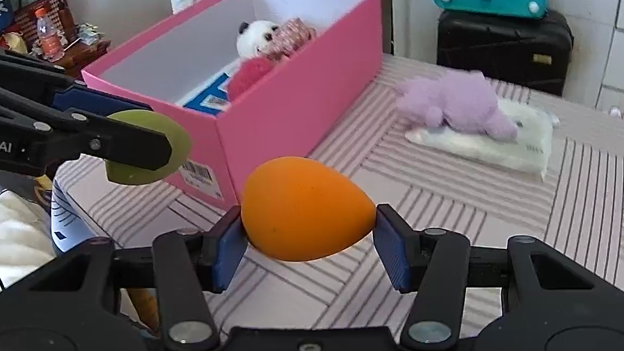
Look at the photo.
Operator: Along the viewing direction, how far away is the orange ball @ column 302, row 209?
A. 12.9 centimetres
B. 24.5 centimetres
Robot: A
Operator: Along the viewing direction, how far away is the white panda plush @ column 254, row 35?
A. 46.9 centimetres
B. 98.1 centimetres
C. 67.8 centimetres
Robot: A
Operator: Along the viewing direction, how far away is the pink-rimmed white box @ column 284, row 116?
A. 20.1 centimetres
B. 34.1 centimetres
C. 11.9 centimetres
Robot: B
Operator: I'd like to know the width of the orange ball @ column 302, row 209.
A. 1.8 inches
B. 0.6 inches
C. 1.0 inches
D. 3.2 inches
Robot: A
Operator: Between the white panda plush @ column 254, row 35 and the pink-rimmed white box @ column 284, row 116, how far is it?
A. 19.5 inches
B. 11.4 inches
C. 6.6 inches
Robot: C
